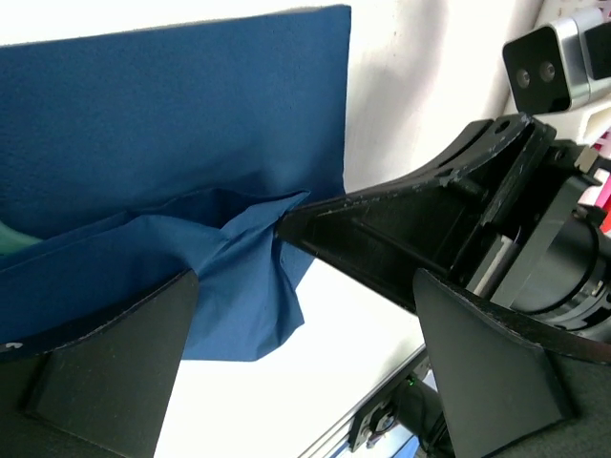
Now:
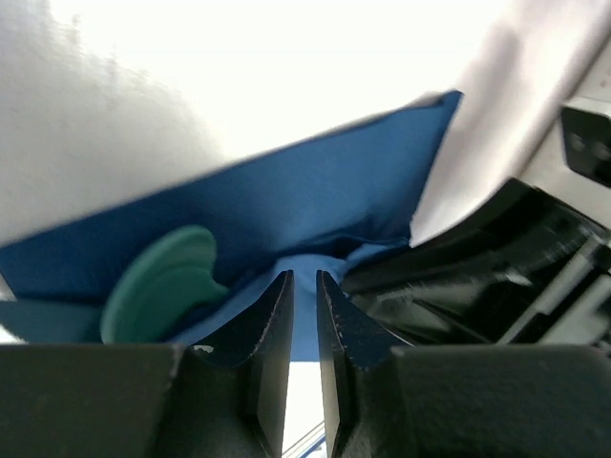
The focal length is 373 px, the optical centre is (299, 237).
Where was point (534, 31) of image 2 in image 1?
out of view
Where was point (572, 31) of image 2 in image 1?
out of view
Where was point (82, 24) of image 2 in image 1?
out of view
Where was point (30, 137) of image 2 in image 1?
out of view
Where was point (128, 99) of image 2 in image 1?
out of view
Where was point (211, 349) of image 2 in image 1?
on the gripper
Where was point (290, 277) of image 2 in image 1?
on the gripper
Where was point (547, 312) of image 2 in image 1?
[496, 221]
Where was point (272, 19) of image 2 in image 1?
out of view
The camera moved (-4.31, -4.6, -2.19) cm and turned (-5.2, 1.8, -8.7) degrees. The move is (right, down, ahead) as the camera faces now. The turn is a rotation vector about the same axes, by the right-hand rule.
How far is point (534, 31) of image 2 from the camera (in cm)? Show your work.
In image 1: out of view, so can't triangulate
Depth: about 21.6 cm
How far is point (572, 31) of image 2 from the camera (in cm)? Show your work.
In image 1: out of view, so can't triangulate
Depth: about 25.9 cm
